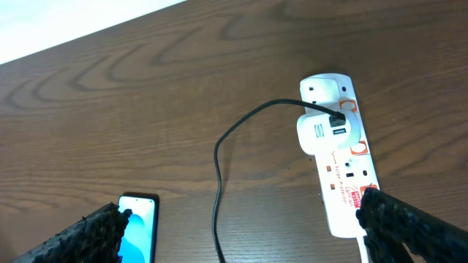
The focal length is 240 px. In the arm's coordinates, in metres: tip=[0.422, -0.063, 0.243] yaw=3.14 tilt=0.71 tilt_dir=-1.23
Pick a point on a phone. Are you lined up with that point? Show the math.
Phone: pixel (137, 251)
Going straight down, the gripper lands at: (282, 196)
Gap right in the picture ≈ -0.229 m
Gap up in the picture ≈ -0.088 m
Picture right, in the arm's axes = (cos(yaw), sin(yaw)) = (cos(3.14), sin(3.14)) = (-1.000, 0.002)
Picture up, in the arm's axes = (-sin(yaw), cos(yaw)) = (-0.002, -1.000)
Move = gap right × picture right + gap up × picture up = -0.229 × (-1.000, 0.002) + (-0.088) × (-0.002, -1.000) = (0.229, 0.088) m
New position = tip + move = (0.422, -0.063) + (0.229, 0.088) = (0.651, 0.025) m
Length of the move = √(0.229² + 0.088²) = 0.245 m
Lined up (within 0.02 m)? 0.245 ≥ 0.02, so no
